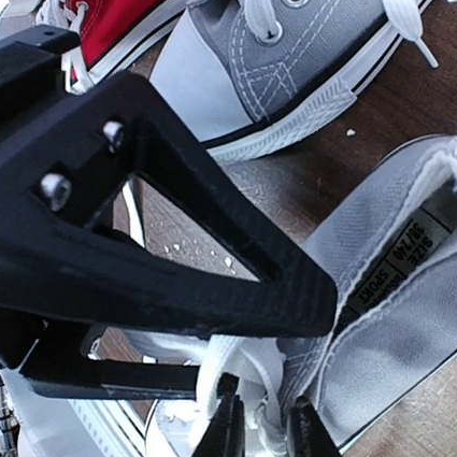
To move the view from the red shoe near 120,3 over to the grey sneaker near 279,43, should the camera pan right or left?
Right
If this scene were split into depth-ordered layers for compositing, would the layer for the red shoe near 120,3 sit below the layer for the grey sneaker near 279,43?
Yes
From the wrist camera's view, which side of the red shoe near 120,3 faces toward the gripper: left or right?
Right
